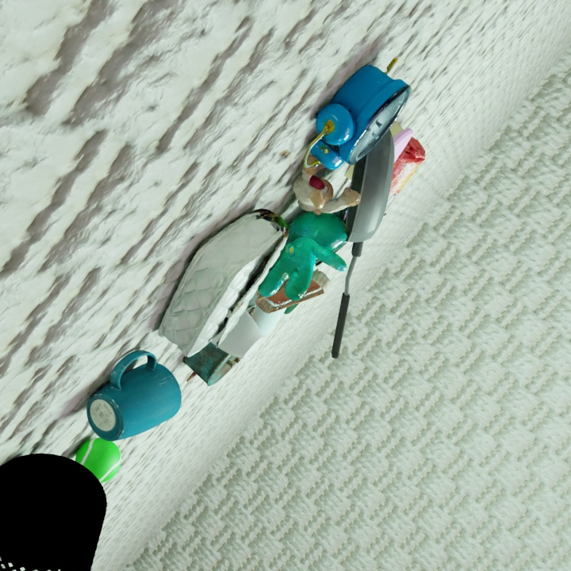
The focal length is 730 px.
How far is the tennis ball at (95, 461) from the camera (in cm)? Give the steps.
Endpoints: (83, 442), (117, 471)
Actual size ≈ 6.5 cm
Size in the image = √((117 − 83)² + (471 − 442)²) = 45 px
Distance = focal length × actual size ÷ size in the image = 730 × 6.5 ÷ 45 = 105.4 cm
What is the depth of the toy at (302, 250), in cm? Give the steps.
Endpoints: (333, 213), (290, 300)
Actual size ≈ 13.3 cm
Size in the image = √((333 − 290)² + (300 − 213)²) = 97 px
Distance = focal length × actual size ÷ size in the image = 730 × 13.3 ÷ 97 = 100.1 cm
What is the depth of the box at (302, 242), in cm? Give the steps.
Endpoints: (270, 269), (346, 269)
Actual size ≈ 11.6 cm
Size in the image = 346 − 270 = 76 px
Distance = focal length × actual size ÷ size in the image = 730 × 11.6 ÷ 76 = 111.4 cm
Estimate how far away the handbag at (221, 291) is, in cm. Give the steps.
Endpoints: (270, 210), (182, 353)
Actual size ≈ 21.3 cm
Size in the image = √((270 − 182)² + (353 − 210)²) = 168 px
Distance = focal length × actual size ÷ size in the image = 730 × 21.3 ÷ 168 = 92.6 cm
